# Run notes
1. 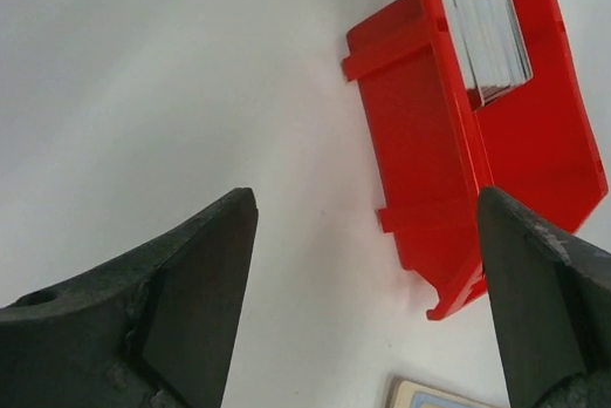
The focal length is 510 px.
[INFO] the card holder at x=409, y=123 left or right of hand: right
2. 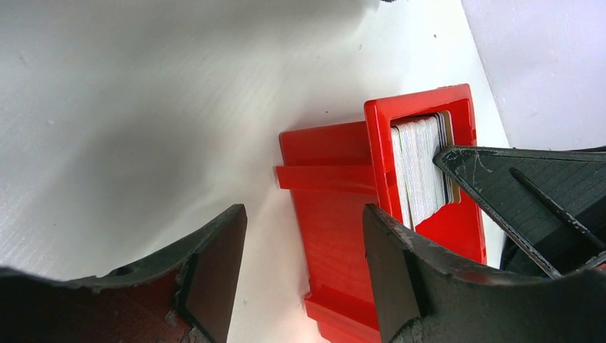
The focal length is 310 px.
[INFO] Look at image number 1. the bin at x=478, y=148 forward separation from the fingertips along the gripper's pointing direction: 0.064 m
